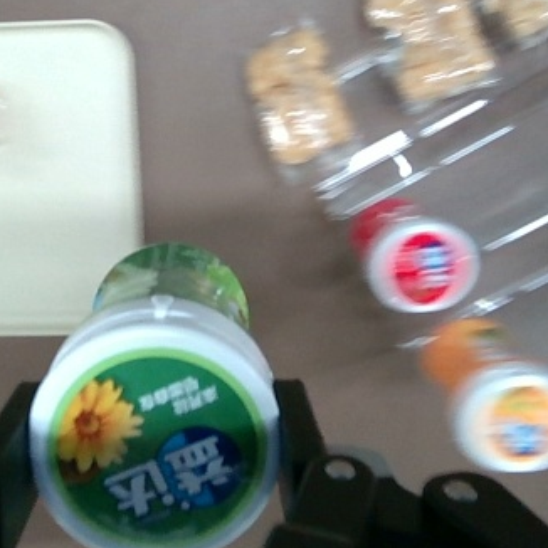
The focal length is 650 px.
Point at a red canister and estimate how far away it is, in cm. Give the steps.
Pixel: (417, 259)
Opposite edges: (386, 306), (431, 219)
Size in pixels = sqrt((431 - 386)^2 + (306 - 219)^2) = 98 px
Actual size: about 5.8 cm
Depth = focal length * actual size / size in pixels = 650 * 5.8 / 98 = 38.5 cm
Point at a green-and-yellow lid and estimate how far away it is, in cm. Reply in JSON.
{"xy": [153, 426], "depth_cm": 13.3}
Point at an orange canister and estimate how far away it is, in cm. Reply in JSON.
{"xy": [515, 405], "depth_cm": 32.4}
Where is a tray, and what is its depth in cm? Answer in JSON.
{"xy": [47, 214], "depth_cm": 55.8}
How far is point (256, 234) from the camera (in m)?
0.555
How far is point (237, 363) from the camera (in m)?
0.133
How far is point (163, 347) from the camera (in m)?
0.132
